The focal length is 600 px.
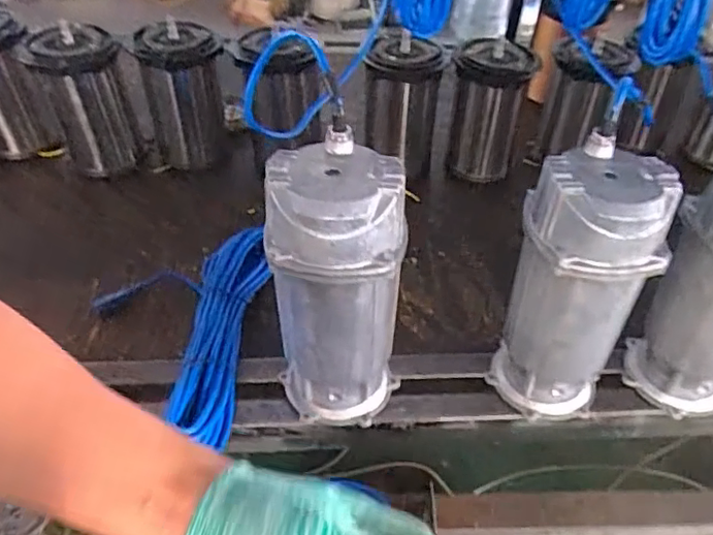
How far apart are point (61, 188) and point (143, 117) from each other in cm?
21.4

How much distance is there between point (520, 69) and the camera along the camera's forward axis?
97.6 cm

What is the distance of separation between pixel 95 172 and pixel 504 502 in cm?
88.3

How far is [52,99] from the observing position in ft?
3.466

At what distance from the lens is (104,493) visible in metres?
0.354

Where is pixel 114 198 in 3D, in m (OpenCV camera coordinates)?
(-0.430, -0.119, 1.128)

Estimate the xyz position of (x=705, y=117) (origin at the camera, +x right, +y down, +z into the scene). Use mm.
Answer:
(646, -277, 1100)

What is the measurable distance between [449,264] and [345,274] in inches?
15.98

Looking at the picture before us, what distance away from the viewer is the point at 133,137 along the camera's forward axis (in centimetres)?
108.7

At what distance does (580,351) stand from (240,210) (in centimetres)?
63.5

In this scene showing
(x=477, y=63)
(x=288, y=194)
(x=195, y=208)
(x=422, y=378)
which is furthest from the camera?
(x=195, y=208)

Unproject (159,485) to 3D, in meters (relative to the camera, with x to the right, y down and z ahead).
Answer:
(-0.113, 0.126, 0.349)

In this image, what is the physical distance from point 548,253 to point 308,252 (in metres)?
0.224

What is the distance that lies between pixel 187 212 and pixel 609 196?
763mm

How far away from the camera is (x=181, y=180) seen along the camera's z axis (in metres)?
1.087

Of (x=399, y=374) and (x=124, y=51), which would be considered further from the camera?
(x=124, y=51)

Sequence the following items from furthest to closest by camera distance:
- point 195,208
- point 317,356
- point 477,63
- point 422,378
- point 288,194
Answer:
point 195,208 → point 477,63 → point 422,378 → point 317,356 → point 288,194

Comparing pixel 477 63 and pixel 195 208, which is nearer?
pixel 477 63

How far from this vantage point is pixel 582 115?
1070mm

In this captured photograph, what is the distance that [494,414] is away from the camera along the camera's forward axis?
0.703 m

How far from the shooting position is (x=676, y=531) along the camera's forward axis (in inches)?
24.02

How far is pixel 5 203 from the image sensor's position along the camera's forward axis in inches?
45.76

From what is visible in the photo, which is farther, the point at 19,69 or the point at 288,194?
the point at 19,69
